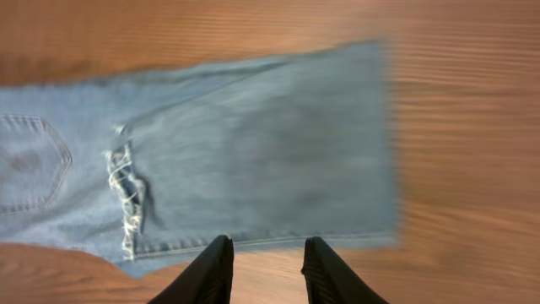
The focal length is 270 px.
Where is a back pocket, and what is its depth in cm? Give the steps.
Position in the image: (35, 153)
Edge pixels: (35, 116), (35, 209)
Size in the image = 209 - 116 = 93 px
Real size ≈ 12.4 cm
Depth = focal length · real size / size in the image = 270 · 12.4 / 93 = 36.0 cm
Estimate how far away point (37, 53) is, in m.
0.321
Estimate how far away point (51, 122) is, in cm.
33.6
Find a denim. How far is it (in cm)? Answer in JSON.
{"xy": [158, 160], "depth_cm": 32.3}
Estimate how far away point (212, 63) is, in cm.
29.2
